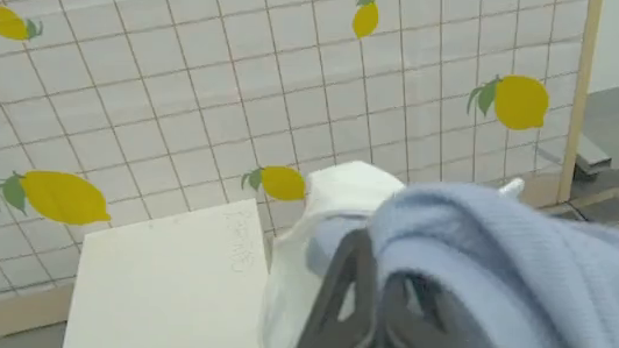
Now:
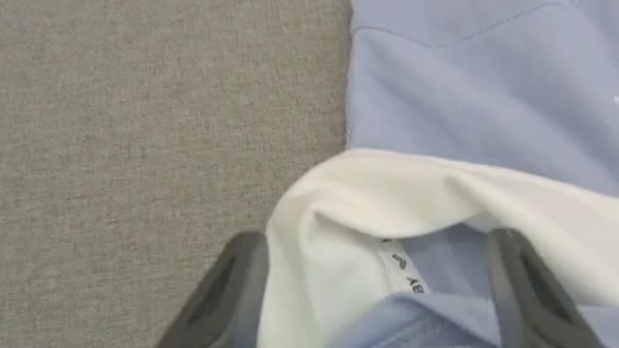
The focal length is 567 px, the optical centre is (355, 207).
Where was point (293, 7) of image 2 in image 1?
out of view
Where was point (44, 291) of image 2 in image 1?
out of view
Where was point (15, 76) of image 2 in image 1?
out of view
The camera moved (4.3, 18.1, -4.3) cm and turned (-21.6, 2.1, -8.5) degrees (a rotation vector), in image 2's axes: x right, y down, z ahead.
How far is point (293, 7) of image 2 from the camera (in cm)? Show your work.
Same point in image 1: out of view, so can't triangulate
Estimated depth ~ 24.0 cm
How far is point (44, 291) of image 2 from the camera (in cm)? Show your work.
Same point in image 1: out of view, so can't triangulate
Estimated depth ~ 17.6 cm
